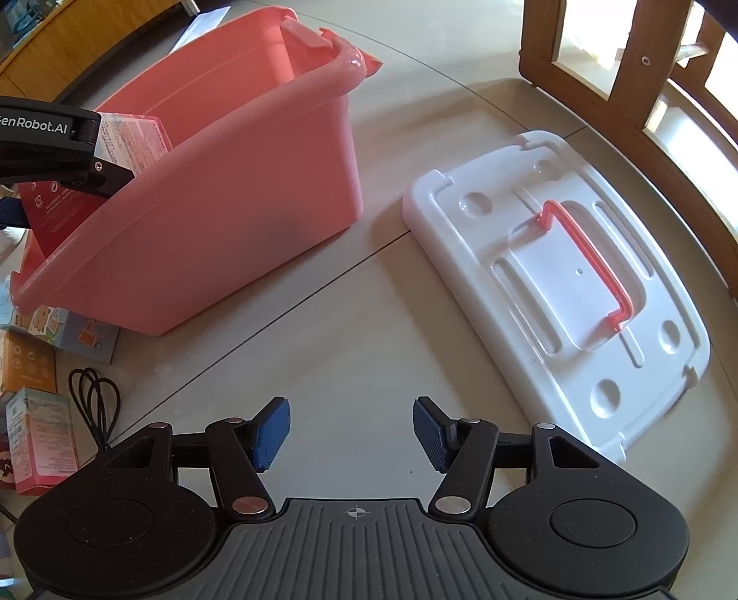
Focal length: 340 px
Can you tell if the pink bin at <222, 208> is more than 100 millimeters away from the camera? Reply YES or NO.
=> YES
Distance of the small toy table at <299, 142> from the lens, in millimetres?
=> The camera can't see the small toy table from here.
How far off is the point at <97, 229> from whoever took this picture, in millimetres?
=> 137 millimeters
